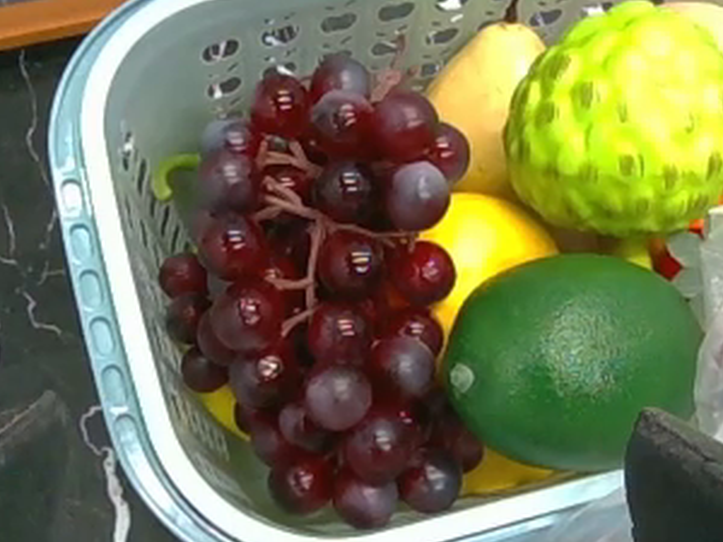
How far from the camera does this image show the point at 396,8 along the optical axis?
0.35 meters

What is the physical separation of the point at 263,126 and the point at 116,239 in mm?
60

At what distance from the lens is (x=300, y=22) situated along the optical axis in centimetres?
33.7

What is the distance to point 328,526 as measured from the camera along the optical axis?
0.29 metres

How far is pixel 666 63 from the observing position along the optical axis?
283 mm

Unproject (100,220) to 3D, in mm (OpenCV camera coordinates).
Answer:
(-77, -15, 277)

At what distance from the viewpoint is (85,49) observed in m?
0.30

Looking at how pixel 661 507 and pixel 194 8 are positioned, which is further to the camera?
pixel 194 8

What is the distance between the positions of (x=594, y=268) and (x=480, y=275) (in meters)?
0.05

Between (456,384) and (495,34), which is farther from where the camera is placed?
(495,34)

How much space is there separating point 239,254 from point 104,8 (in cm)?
25.8

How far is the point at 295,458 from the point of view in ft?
0.94

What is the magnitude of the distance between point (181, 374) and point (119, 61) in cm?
10.6

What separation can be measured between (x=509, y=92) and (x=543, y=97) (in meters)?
0.06

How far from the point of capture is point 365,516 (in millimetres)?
277

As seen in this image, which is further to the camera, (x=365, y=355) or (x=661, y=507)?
(x=365, y=355)

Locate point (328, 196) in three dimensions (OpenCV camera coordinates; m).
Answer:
(-0.010, -0.022, 0.277)

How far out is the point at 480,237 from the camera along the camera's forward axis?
0.32 meters

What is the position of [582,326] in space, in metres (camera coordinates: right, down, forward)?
(0.060, 0.015, 0.257)

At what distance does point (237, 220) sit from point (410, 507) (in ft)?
0.33

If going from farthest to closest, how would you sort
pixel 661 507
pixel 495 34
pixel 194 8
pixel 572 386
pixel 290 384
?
pixel 495 34 > pixel 194 8 > pixel 290 384 > pixel 572 386 > pixel 661 507

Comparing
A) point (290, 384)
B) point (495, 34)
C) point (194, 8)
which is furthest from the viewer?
point (495, 34)

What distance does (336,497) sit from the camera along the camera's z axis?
0.28 metres
